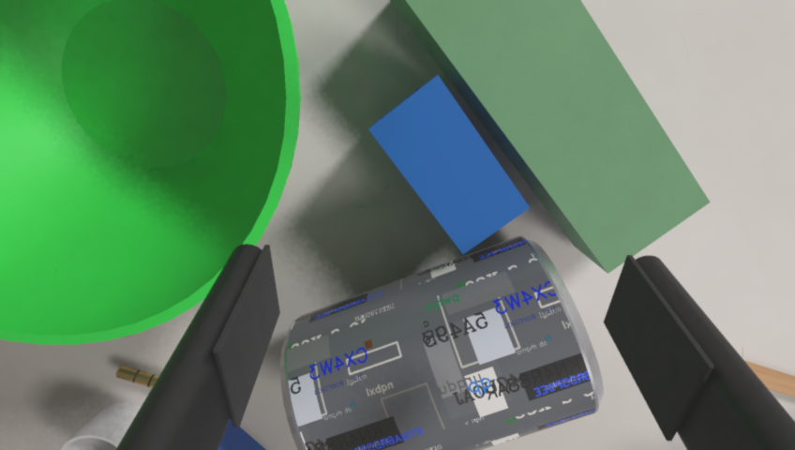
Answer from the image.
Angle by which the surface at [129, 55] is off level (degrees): 0
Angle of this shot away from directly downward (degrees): 16
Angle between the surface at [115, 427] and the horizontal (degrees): 87
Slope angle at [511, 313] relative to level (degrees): 42
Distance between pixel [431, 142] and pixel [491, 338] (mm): 71
